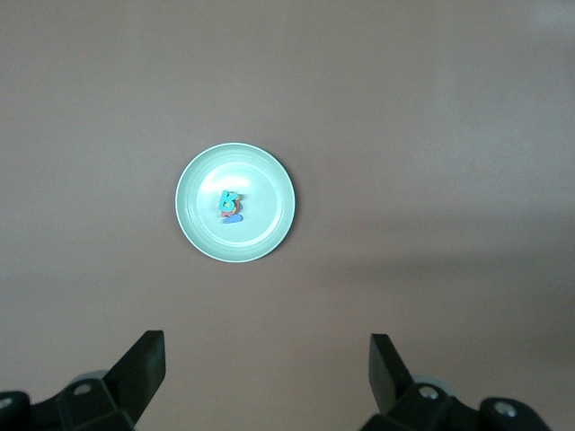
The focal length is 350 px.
To pick up the mint green plate, how wide is it across?
It's about 0.199m across.
depth from camera for the mint green plate
Its depth is about 0.596m.
